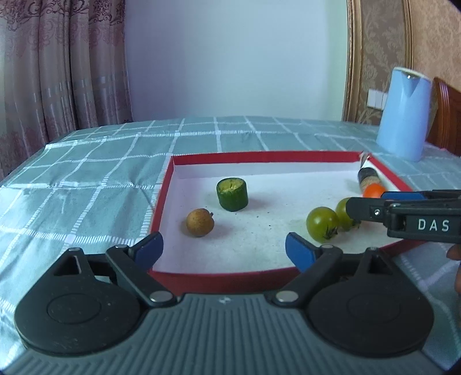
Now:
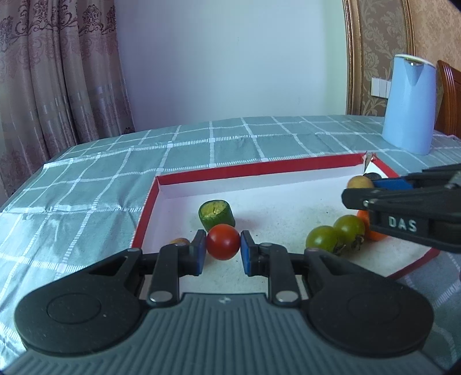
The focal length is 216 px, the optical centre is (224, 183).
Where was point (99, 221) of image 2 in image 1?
[110, 196]
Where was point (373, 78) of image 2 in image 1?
[370, 90]
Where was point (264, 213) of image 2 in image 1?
[273, 195]
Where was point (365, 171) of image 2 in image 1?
[362, 166]
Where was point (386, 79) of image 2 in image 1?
[383, 92]
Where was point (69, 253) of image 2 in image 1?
[78, 225]
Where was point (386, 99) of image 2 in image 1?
[381, 111]
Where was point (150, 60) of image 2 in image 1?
[155, 54]
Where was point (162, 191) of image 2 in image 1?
[176, 171]
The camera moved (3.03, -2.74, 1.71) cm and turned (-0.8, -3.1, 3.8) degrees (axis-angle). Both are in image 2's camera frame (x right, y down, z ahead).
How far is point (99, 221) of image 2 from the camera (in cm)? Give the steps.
Match in image 1: (110, 196)
Lens distortion: too large to triangulate
Depth ≈ 24.7 cm
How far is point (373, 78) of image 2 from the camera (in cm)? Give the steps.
Match in image 1: (370, 90)
Lens distortion: too large to triangulate
Depth ≈ 74.5 cm
